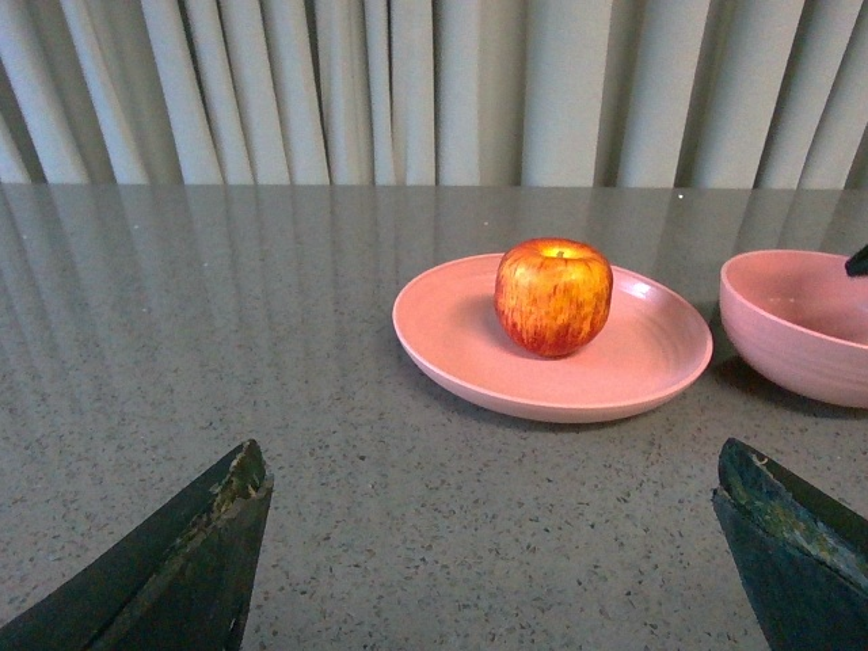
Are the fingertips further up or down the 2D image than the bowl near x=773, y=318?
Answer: down
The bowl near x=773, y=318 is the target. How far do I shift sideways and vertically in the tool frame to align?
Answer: 15.9cm to the right / 5.7cm down
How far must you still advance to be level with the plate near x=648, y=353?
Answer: 20.1cm
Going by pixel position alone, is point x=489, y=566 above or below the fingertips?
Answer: below
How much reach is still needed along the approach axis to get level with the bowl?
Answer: 15.6cm
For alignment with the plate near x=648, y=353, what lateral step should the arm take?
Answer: 12.3cm to the right
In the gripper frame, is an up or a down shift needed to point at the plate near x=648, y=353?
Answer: down
